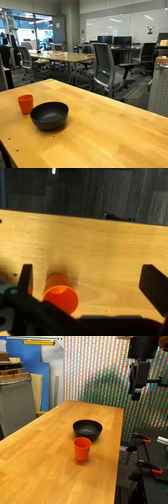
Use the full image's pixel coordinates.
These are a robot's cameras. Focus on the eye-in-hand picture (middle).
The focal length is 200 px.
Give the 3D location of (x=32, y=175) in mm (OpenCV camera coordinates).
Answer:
(-296, -443, 1124)

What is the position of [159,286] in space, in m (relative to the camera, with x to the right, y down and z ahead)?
(0.049, 0.023, 0.144)

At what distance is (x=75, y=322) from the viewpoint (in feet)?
0.28

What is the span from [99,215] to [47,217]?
2.862ft

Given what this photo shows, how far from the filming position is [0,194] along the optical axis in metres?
1.12

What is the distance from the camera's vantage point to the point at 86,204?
1243 millimetres

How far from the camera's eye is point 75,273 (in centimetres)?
49.1

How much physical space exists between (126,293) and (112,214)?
2.737 feet

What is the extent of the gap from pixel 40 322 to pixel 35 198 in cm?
117.0

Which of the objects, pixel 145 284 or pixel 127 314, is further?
pixel 127 314

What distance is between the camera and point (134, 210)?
51.83 inches

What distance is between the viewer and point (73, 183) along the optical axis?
1.19 m

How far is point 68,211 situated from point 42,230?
2.673 feet

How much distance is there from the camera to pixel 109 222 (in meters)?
0.47

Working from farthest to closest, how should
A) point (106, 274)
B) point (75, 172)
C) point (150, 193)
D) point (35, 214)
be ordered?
point (150, 193)
point (75, 172)
point (106, 274)
point (35, 214)

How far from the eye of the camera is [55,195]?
1.19 m

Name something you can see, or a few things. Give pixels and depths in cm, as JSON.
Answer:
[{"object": "table", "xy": [106, 255], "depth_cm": 49.1}]

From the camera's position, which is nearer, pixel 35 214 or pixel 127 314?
pixel 35 214
